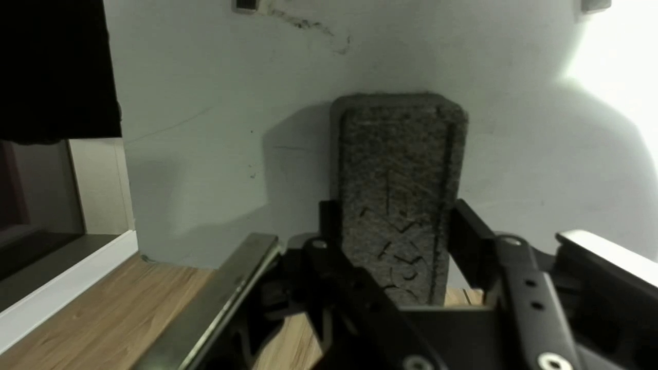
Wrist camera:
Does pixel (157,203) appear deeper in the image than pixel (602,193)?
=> yep
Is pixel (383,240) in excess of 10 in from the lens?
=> nope
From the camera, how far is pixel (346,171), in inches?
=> 5.9 in from the camera.
